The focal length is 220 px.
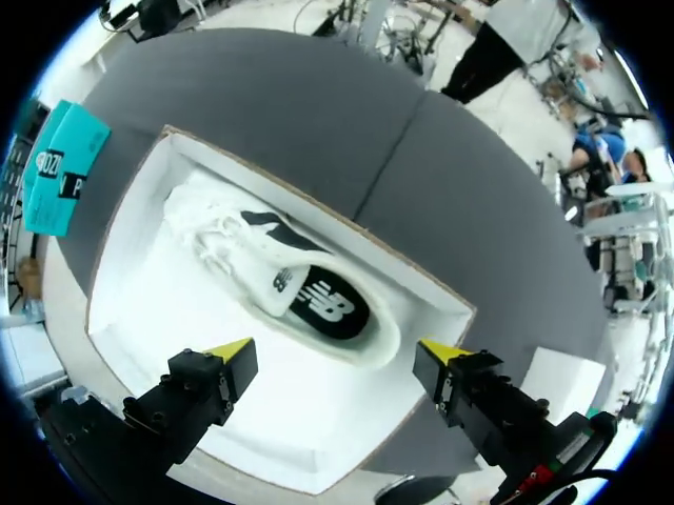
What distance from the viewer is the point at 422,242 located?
0.282 m

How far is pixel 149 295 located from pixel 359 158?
35.9cm

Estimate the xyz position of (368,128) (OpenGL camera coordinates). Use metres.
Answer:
(0.042, 0.190, -0.283)

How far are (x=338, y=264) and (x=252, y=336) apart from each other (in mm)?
154

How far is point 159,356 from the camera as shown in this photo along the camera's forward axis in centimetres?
22.6

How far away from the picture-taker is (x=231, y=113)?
0.857 ft

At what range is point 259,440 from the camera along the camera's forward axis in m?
0.214

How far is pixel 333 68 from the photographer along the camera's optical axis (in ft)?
0.934

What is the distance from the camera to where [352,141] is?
0.279 meters

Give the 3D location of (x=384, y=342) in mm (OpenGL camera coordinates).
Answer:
(35, -63, -158)

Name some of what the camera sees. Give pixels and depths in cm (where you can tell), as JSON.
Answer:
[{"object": "white box", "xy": [138, 317]}, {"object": "dark-lined shoe", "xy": [285, 285], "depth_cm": 17.4}]

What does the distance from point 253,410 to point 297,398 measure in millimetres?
71

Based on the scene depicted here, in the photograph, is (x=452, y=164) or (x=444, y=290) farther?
(x=452, y=164)

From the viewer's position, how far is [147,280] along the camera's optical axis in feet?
0.759

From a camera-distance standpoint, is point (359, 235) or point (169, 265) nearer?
point (359, 235)

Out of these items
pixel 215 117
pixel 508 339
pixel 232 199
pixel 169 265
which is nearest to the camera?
pixel 232 199

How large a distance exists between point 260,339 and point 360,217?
196mm

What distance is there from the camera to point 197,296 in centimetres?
24.1
